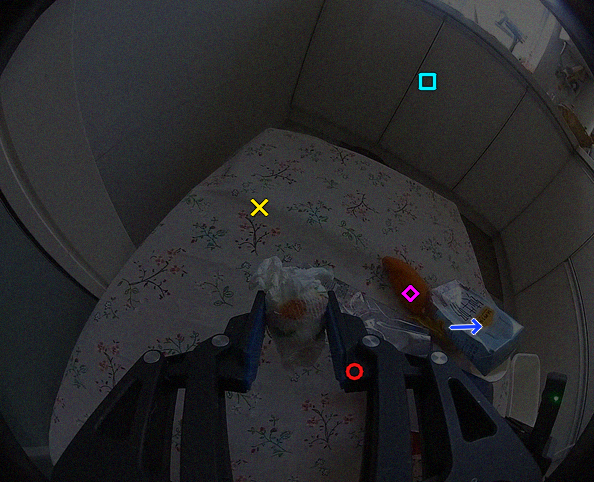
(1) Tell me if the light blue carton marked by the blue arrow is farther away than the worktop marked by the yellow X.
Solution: Nope.
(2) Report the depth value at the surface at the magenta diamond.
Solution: 0.241m.
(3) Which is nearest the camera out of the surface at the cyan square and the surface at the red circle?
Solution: The surface at the red circle.
